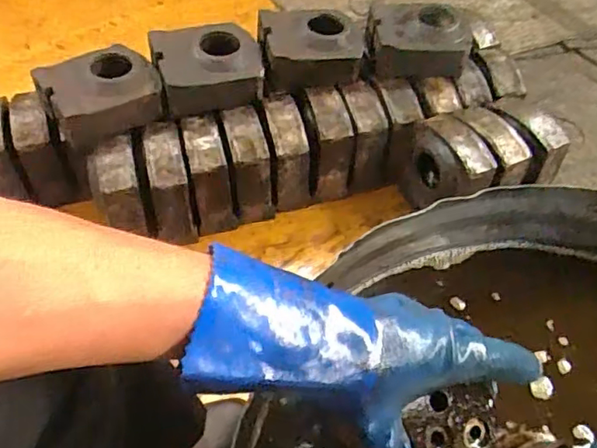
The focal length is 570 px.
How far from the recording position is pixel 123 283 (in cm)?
29.9

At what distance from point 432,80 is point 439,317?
2.625 feet

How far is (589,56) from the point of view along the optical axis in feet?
5.01

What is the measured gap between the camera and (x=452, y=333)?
38.3 cm

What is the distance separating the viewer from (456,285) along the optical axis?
0.60 metres

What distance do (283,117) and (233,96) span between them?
9.7cm

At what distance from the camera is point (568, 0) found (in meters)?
1.71

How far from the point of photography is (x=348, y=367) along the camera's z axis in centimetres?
34.5

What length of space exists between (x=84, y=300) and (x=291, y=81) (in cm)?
82.5

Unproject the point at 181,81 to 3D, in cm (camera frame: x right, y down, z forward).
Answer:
(-20.2, -24.5, 98.5)

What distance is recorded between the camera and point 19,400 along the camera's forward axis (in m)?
0.33

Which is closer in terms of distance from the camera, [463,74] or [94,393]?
[94,393]

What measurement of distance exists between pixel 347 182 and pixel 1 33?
1041 millimetres

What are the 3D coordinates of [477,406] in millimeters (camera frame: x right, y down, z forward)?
(127, 130, 405)

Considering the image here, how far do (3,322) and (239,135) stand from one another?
765 mm

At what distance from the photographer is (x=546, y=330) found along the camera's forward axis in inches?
22.37

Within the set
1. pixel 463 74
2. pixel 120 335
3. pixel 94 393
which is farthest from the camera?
pixel 463 74

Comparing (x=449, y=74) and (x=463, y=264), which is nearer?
(x=463, y=264)

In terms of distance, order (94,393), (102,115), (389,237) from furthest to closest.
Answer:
(102,115)
(389,237)
(94,393)

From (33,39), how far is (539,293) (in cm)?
141.1

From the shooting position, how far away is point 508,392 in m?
0.53

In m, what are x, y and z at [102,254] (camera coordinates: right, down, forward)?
(-0.102, 0.016, 0.297)

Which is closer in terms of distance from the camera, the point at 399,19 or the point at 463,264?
the point at 463,264
